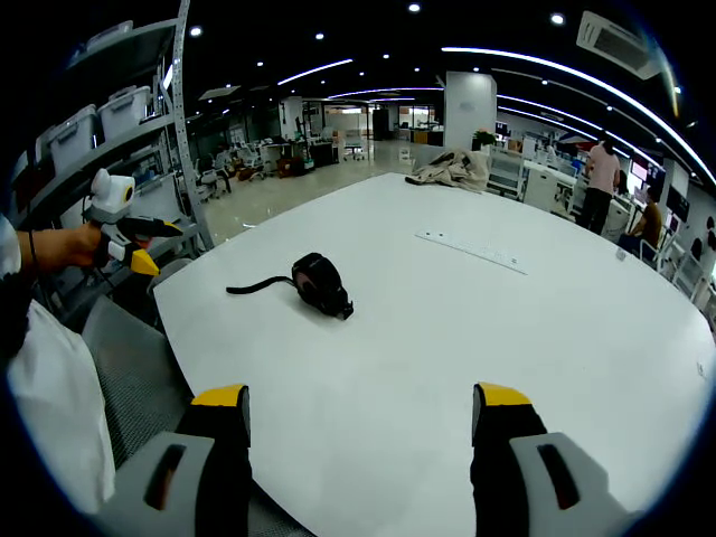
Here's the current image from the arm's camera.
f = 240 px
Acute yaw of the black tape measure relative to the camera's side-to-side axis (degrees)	10
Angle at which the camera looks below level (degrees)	35
